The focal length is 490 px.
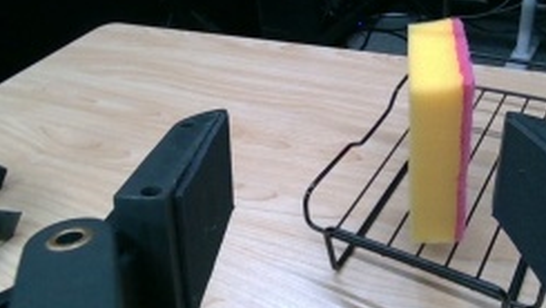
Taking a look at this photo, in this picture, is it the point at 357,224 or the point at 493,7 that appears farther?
the point at 493,7

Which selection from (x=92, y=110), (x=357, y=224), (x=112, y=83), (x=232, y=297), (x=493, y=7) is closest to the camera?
(x=232, y=297)

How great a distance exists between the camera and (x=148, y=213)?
7.1cm

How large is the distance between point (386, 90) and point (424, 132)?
0.831 feet

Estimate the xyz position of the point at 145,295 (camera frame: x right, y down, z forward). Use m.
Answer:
(-0.019, 0.021, 0.076)

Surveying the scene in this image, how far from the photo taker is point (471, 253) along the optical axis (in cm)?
30.8

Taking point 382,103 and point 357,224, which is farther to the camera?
point 382,103

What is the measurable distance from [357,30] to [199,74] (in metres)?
1.48

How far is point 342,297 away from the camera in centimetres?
30.5

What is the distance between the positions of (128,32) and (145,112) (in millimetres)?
244

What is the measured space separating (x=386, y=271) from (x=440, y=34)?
0.507ft

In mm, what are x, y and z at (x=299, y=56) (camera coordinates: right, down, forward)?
(32, -114, 563)

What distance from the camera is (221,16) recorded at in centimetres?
177.2

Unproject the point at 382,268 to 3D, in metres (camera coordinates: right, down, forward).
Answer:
(0.072, 0.075, 0.314)

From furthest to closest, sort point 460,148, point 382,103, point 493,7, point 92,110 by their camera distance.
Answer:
point 493,7 > point 92,110 > point 382,103 > point 460,148

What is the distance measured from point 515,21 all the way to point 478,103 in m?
1.64

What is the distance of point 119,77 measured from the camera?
0.61 meters

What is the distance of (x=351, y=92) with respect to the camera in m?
0.48

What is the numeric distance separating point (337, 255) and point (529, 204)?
254 mm

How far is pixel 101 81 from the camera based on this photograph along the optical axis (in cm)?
61.3

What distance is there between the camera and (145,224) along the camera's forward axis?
7.2 cm

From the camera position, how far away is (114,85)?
0.60 m

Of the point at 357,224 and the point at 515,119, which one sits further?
the point at 357,224
